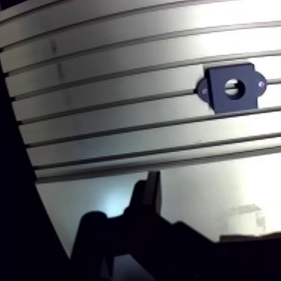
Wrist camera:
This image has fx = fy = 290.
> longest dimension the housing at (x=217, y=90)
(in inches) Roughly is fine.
Maybe 5 in.
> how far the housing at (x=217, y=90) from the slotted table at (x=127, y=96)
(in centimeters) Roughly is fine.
The distance is about 15 cm.
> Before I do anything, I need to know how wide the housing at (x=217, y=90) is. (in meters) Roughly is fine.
It measures about 0.08 m.
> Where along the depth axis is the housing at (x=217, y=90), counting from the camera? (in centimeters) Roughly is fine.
Around 45 cm.
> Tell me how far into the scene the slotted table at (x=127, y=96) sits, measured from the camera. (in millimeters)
It's roughly 484 mm from the lens.
